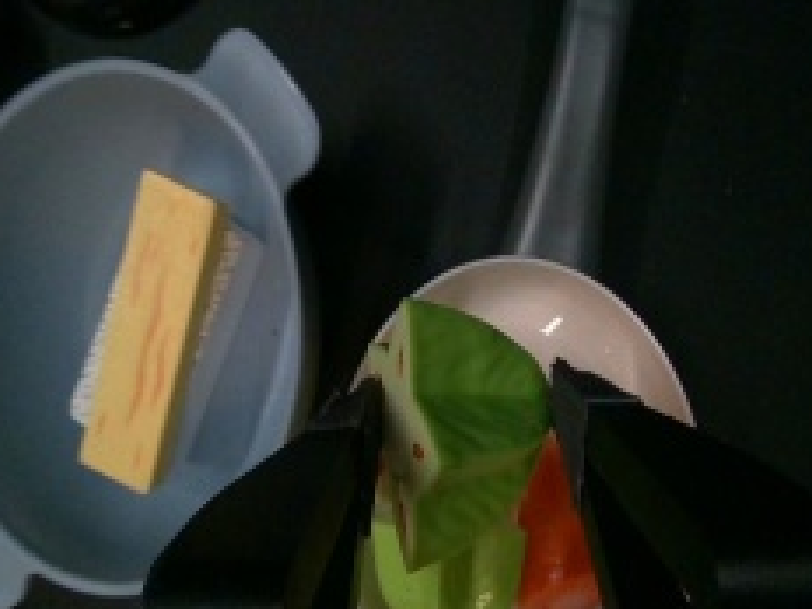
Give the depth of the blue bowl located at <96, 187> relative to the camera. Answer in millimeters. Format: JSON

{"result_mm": 183}

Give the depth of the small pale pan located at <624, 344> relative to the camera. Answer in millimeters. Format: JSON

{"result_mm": 174}

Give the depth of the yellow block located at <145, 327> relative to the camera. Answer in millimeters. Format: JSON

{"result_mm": 163}

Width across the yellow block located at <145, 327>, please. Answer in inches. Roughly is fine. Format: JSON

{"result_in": 1}

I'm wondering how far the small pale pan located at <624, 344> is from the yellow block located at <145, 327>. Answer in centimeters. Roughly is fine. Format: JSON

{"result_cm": 15}

